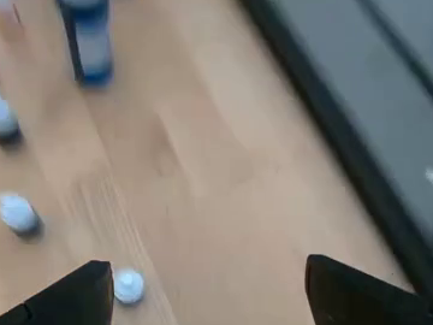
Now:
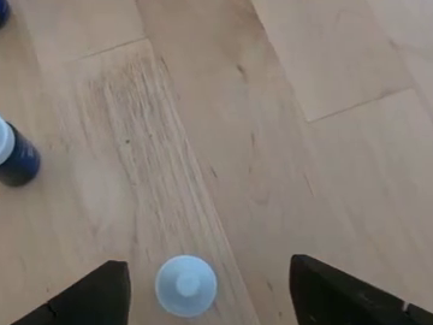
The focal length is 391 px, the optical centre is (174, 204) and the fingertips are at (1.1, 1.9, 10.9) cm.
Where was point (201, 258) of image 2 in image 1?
[138, 274]
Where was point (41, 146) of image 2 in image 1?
[44, 218]
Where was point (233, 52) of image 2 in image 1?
[154, 160]
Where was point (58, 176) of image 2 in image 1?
[55, 237]
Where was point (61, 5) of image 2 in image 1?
[55, 138]
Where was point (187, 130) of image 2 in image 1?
[129, 207]
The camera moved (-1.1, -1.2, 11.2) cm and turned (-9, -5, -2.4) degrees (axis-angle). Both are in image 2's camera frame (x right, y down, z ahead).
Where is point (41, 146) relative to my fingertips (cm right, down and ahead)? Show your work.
In image 1: (44, 218)
Lens distortion: small
Without the rotation = (44, 218) rotated by (9, 5, 2.4) degrees = (81, 152)
Parallax in x = 81 − 41 = 40 px
Pixels from centre = 81 − 174 = -93 px
Depth = (focal length × move right − pixels from centre × move ahead) ÷ parallax = (391 × (-1.1) − (-93) × 11.2) ÷ 40 = (-430.1 − (-1041.6)) ÷ 40 = 611.5 ÷ 40 = 15.3 cm
Right of the camera = (x − centre x) × depth ÷ focal length = (41 − 174) × 15.3 ÷ 391 = -5.2 cm
Down from the camera = (y − centre y) × depth ÷ focal length = (146 − 204) × 15.3 ÷ 391 = -2.3 cm
From the fingertips = (right, down, depth) − fingertips = (-5.2, -2.3, 15.3) − (1.1, 1.9, 10.9) = (-6.3, -4.2, 4.4) cm
Between the fingers? no
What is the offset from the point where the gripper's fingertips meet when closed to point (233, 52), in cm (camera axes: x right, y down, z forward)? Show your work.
In image 1: (154, 160)
Lens distortion: small
Without the rotation = (154, 160) rotated by (9, 5, 2.4) degrees = (191, 96)
Parallax in y = 96 − 52 = 44 px
Pixels from centre = 96 − 204 = -108 px
Depth = (focal length × move down − pixels from centre × move ahead) ÷ parallax = (391 × (-1.2) − (-108) × 11.2) ÷ 44 = (-469.2 − (-1209.6)) ÷ 44 = 740.4 ÷ 44 = 16.8 cm
Right of the camera = (x − centre x) × depth ÷ focal length = (233 − 174) × 16.8 ÷ 391 = 2.5 cm
Down from the camera = (y − centre y) × depth ÷ focal length = (52 − 204) × 16.8 ÷ 391 = -6.5 cm
From the fingertips = (right, down, depth) − fingertips = (2.5, -6.5, 16.8) − (1.1, 1.9, 10.9) = (1.4, -8.4, 5.9) cm
Between the fingers? no
